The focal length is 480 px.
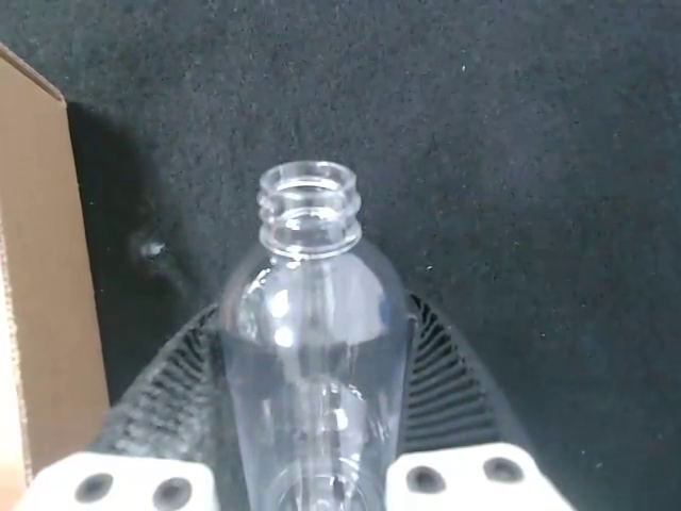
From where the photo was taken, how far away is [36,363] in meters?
0.137

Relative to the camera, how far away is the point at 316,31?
192mm

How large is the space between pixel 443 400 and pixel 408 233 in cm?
9.0

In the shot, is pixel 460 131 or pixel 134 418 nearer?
pixel 134 418

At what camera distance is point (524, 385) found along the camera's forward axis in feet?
0.559

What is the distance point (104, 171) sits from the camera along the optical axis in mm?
190

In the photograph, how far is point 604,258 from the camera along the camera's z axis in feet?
0.573

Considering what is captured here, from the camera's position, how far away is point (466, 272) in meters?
0.177

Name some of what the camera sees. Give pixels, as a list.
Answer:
- upright clear bottle [311, 266]

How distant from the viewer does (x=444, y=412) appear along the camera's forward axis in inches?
3.72

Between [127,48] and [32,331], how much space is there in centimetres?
12.0

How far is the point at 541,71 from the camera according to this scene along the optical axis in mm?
185

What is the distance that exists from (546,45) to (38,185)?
190 millimetres

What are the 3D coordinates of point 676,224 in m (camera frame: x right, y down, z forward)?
(0.123, -0.010, 0.175)

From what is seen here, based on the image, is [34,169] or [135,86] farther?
[135,86]

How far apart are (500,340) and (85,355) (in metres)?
0.145

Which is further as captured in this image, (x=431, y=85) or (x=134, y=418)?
(x=431, y=85)

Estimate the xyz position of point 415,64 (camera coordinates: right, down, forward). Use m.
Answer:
(0.031, -0.073, 0.188)
